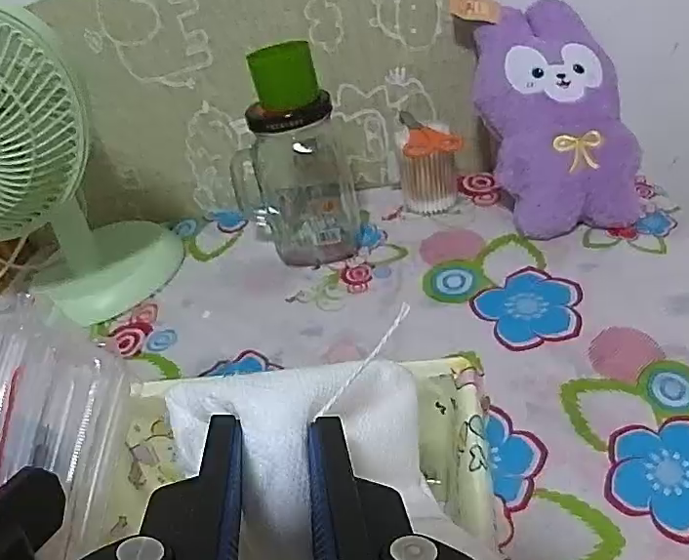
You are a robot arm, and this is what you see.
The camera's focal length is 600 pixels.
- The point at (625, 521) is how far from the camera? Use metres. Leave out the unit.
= 0.274
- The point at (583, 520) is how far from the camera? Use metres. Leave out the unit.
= 0.282
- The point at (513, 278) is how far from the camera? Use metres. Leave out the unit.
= 0.466
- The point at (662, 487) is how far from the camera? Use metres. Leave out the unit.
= 0.285
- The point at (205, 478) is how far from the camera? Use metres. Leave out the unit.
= 0.097
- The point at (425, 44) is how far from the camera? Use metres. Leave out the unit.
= 0.565
